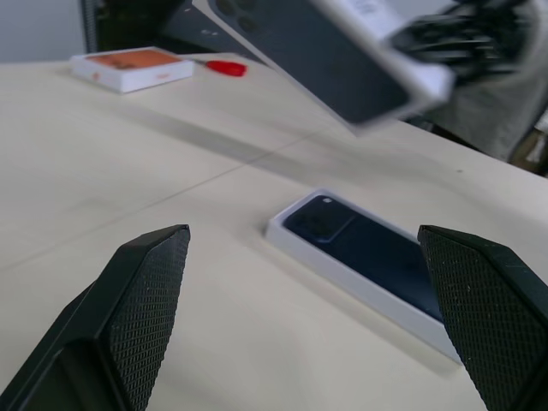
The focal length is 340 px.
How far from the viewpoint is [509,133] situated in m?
0.962

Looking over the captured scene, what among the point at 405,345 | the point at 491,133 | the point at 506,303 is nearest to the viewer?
the point at 506,303

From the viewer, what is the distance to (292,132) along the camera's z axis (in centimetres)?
48.8

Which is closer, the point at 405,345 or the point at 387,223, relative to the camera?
the point at 405,345

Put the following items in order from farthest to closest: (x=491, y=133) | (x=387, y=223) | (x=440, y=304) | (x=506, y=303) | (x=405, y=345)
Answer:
(x=491, y=133)
(x=387, y=223)
(x=405, y=345)
(x=440, y=304)
(x=506, y=303)

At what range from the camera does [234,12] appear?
0.256 m

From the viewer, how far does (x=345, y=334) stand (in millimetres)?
219

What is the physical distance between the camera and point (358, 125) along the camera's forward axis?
30.4 centimetres

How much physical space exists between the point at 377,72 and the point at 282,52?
0.253ft

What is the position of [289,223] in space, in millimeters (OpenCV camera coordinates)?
(13, 14, 277)

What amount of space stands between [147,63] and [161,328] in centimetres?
54.8

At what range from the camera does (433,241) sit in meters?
0.090

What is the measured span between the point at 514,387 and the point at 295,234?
0.682 ft

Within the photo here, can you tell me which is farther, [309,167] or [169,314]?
[309,167]

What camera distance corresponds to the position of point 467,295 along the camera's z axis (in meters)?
0.078

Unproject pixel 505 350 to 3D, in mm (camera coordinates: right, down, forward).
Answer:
(45, 28, 65)

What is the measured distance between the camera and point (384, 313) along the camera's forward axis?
24.0 cm

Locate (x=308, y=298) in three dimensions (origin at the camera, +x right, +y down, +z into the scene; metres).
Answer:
(0.025, 0.065, 0.239)

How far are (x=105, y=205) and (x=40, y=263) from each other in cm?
7.1

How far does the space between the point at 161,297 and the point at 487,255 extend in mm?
74

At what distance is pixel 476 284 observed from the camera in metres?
0.074

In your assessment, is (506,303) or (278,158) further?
(278,158)

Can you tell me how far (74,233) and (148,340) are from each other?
0.211 metres
